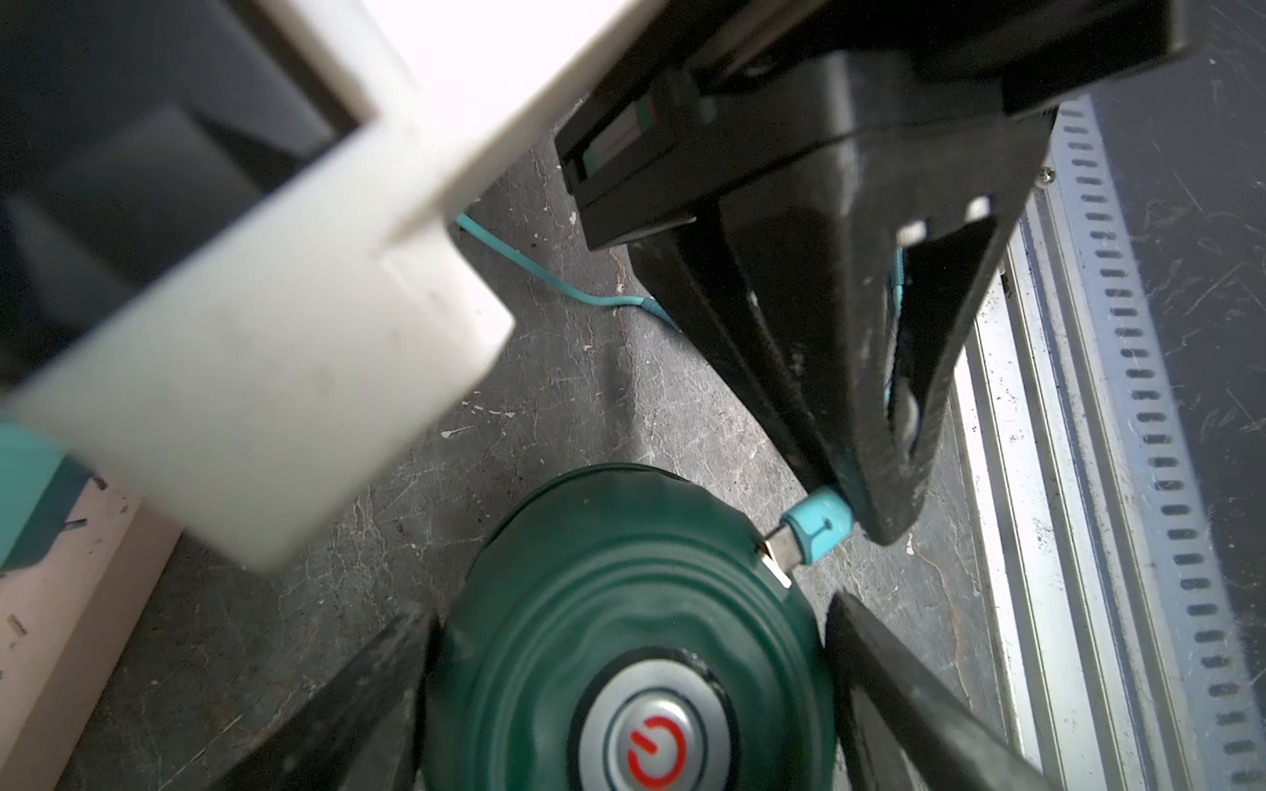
Along its longest axis, the teal plug measures 21 mm.
The scene depth at the teal plug is 91 mm.
